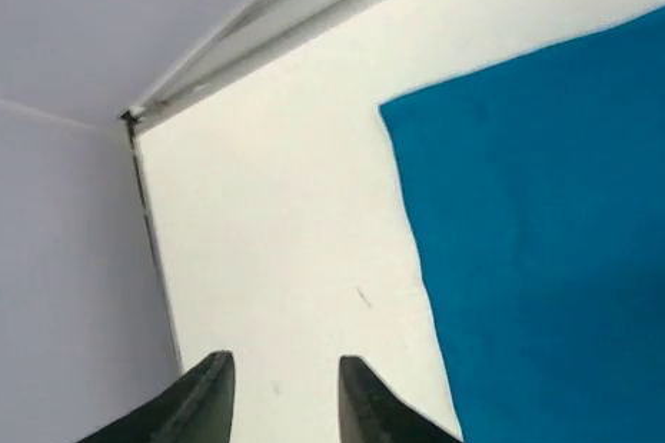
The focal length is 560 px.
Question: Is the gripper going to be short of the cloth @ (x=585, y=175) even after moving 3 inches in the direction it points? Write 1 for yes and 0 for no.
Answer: 1

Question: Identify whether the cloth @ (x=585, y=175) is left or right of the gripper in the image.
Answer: right

